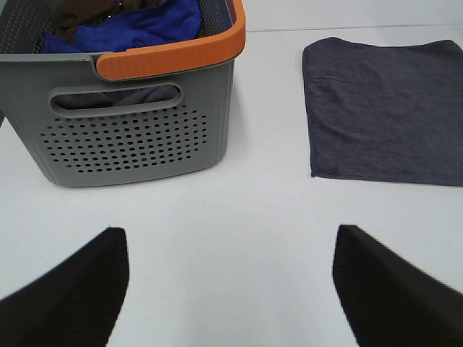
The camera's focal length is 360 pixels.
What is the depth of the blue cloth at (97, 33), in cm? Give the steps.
True span ≈ 23.4 cm
Edge pixels: (42, 43), (199, 16)
Apparent span = √((199 − 42)² + (43 − 16)²) = 159 px
Depth = focal length × true span ÷ apparent span = 360 × 23.4 ÷ 159 = 53.0 cm
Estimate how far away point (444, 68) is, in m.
0.64
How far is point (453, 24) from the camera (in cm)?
76.1
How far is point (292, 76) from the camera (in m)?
0.62
